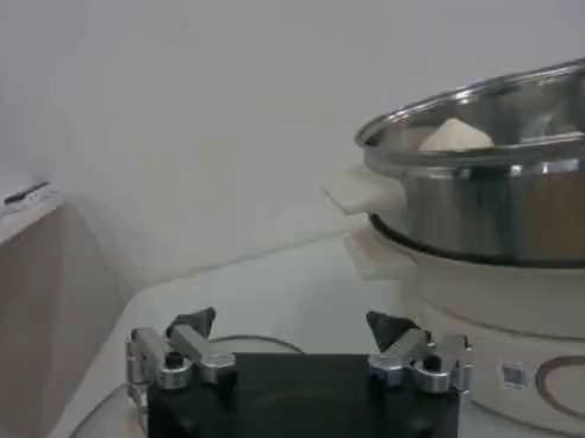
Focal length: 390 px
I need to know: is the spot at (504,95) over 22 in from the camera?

no

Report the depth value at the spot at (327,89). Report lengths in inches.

24.8 in

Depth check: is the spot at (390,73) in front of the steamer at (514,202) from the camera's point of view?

no

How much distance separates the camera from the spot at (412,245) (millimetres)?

284 mm

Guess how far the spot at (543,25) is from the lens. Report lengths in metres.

0.609 m

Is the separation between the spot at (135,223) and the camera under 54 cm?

no

